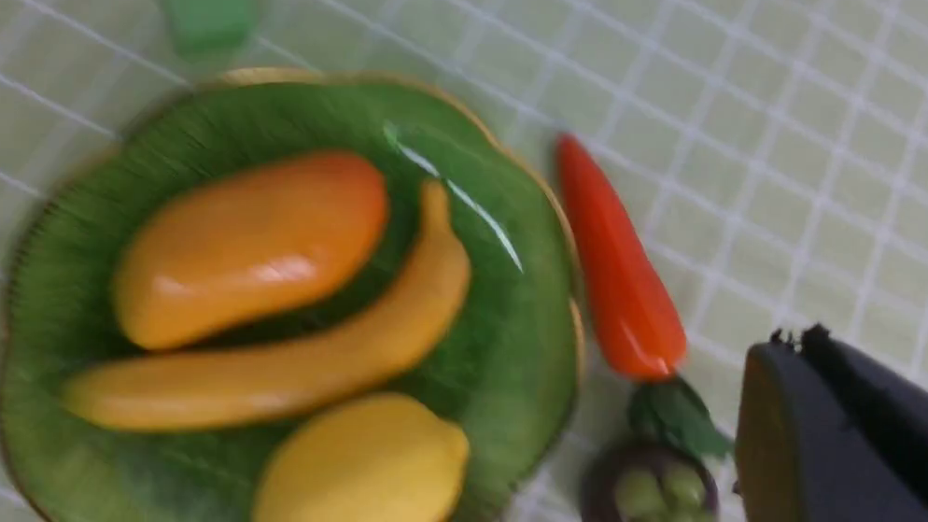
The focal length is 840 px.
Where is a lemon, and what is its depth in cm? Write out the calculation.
Position in the image: (366, 467)
Endpoints: (272, 457), (467, 457)
Span in pixels = 467 - 272 = 195 px
True span ≈ 7.5 cm
Distance = focal length · true span / span in pixels = 840 · 7.5 / 195 = 32.3 cm
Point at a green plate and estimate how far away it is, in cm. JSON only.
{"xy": [495, 378], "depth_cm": 37.2}
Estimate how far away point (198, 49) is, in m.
0.393
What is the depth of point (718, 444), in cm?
37.7
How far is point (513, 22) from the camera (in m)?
0.454
